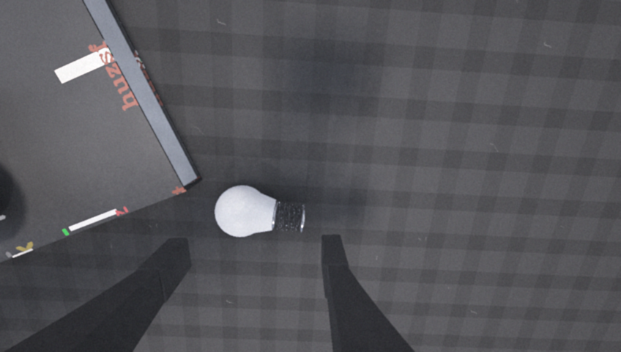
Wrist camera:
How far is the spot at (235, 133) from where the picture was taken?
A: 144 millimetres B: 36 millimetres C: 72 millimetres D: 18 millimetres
A
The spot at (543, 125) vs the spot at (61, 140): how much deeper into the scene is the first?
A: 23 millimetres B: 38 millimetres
A
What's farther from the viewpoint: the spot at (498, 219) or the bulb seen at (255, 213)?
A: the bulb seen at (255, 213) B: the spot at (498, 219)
B
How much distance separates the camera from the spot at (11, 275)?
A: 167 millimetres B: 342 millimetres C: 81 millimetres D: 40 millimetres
A
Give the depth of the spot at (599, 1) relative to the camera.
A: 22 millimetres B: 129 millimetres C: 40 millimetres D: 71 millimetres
B
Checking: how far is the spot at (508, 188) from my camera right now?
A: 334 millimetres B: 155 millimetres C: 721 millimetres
B
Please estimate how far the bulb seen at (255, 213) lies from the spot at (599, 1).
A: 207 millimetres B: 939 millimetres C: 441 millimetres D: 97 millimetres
A
